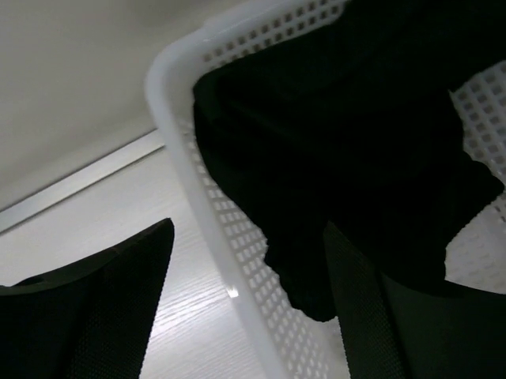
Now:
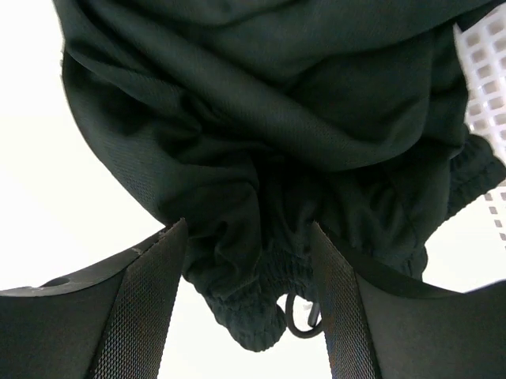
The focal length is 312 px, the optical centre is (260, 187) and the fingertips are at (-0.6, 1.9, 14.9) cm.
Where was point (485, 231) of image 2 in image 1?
out of view
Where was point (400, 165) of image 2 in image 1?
[419, 184]
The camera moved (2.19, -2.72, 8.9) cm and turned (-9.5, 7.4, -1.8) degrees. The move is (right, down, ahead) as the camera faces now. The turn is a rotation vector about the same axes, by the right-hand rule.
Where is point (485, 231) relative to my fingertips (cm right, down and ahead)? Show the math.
In image 1: out of view, so can't triangulate
Depth ≈ 24.2 cm
Right of the camera ≈ 17.8 cm
Down from the camera ≈ 3.5 cm
Offset = (right, down, depth) − fingertips = (17.8, 3.5, 24.2) − (-0.6, 1.9, 14.9) = (18.4, 1.6, 9.3) cm
Would the fingertips close on that exact spot? no
